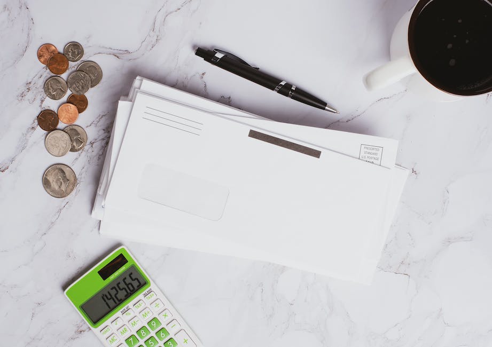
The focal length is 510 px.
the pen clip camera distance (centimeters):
46
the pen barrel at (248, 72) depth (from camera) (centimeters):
46
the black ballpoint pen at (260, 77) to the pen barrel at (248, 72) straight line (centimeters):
1
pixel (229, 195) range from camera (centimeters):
44
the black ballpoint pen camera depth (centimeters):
46
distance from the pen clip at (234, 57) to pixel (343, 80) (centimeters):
10
